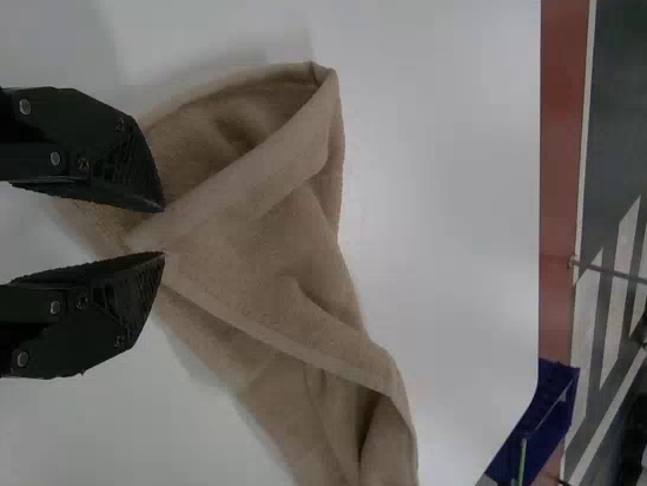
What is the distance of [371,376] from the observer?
315 millimetres

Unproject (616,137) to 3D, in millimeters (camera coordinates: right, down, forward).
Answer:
(2207, -794, 3442)

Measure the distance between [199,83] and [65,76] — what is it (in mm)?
67

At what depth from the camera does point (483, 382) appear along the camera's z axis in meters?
0.63

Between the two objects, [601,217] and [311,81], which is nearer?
[311,81]

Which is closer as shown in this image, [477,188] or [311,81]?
[311,81]

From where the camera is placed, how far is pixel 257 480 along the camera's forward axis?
0.37 metres

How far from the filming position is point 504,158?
506mm

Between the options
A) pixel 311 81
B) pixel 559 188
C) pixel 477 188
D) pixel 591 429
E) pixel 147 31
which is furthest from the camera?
pixel 591 429

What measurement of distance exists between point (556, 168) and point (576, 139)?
29.7 centimetres

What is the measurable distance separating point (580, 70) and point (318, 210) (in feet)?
9.74

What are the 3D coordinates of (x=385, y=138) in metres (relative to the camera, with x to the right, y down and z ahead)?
(0.050, -0.083, 0.368)

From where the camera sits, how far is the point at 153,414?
285 millimetres

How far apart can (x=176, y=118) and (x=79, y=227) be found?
0.242ft

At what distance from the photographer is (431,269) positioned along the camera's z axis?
0.47m

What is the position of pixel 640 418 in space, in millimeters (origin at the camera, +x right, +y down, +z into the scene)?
(4991, 2758, 7309)

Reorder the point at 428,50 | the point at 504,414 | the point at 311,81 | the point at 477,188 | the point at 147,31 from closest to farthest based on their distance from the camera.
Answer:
1. the point at 147,31
2. the point at 311,81
3. the point at 428,50
4. the point at 477,188
5. the point at 504,414

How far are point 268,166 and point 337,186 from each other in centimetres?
7.3

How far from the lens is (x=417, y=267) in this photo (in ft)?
1.47

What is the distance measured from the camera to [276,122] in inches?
10.51

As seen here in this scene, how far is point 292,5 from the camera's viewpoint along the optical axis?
0.28 meters

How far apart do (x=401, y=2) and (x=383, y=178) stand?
0.436ft

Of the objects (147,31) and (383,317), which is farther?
(383,317)
